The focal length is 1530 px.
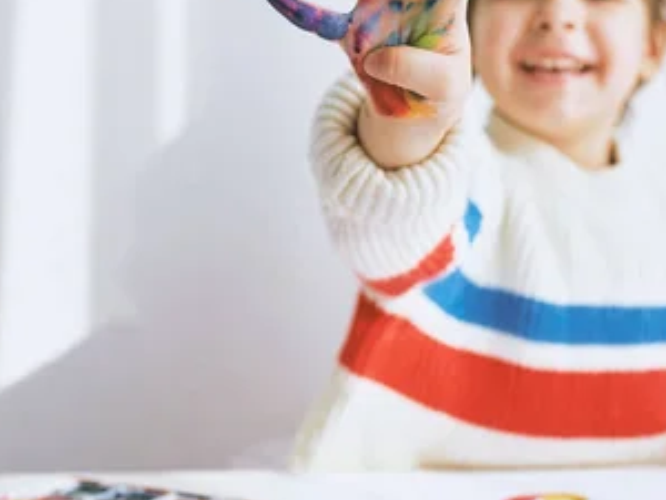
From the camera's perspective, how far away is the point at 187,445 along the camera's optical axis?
1237 mm

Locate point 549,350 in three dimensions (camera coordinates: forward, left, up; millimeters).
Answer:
(1038, -148, -68)

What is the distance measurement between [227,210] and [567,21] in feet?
1.02

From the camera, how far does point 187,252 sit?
120cm

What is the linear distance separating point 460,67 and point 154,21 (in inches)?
19.7

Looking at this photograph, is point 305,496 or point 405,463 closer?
point 305,496

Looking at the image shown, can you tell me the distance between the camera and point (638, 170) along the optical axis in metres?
1.13

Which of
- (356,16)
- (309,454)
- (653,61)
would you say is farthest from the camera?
(653,61)

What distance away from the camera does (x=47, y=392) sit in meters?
1.20

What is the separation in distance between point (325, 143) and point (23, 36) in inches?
15.3

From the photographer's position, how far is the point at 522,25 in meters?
1.08

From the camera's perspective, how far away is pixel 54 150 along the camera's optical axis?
1169 millimetres

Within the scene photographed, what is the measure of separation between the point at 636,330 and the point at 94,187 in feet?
1.39

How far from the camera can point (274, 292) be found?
122 centimetres

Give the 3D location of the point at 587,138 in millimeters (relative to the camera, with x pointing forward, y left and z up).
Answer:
(1117, -187, 82)

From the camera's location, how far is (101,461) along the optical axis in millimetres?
1222

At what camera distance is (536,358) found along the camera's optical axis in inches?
40.8

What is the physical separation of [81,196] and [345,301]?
0.22 metres

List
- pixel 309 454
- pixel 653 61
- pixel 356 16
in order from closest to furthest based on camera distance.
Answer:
pixel 356 16
pixel 309 454
pixel 653 61

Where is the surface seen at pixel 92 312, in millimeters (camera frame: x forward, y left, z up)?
(1193, 184, -47)

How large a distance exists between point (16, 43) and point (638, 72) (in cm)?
47

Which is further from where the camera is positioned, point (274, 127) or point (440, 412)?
point (274, 127)
